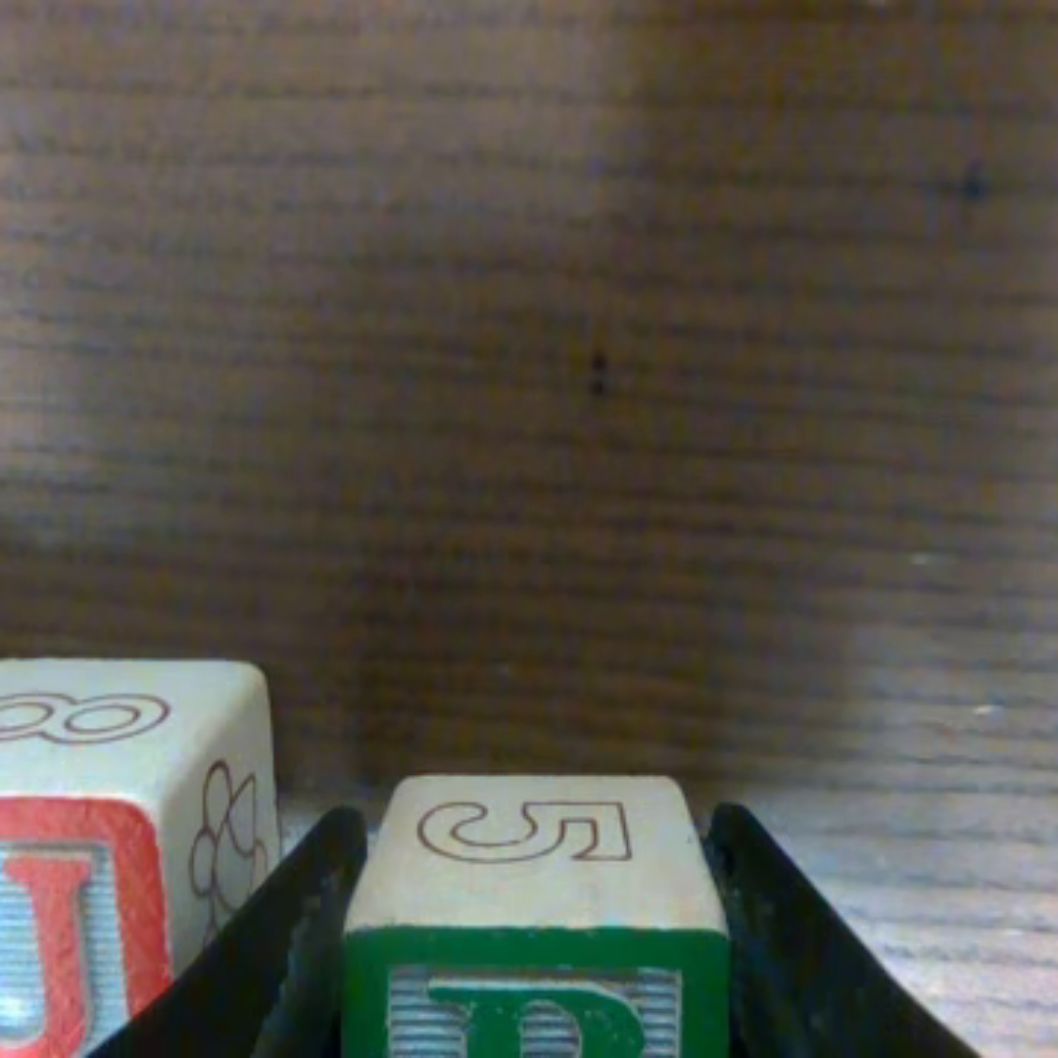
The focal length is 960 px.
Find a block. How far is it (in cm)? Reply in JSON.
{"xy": [539, 941], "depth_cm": 7.0}
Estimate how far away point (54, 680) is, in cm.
9.4
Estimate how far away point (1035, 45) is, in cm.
8.6
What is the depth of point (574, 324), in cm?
9.2
